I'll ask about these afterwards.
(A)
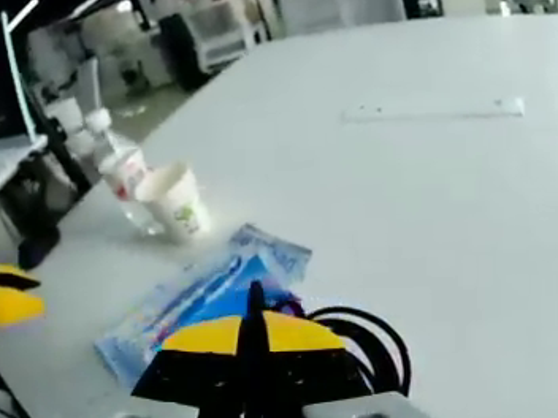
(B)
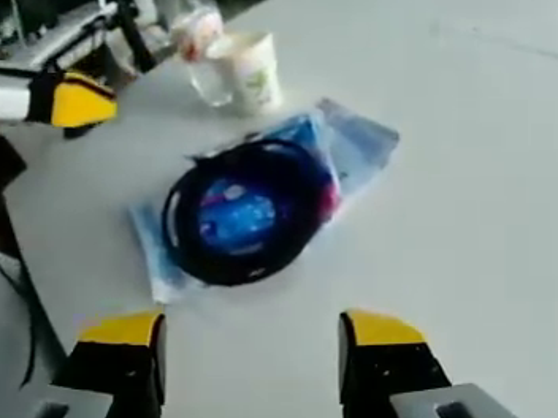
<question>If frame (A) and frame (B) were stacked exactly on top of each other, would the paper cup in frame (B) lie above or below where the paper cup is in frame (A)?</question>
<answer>above</answer>
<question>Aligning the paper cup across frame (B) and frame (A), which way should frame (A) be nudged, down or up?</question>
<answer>up</answer>
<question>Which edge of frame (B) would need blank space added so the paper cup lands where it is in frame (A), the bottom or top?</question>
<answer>top</answer>
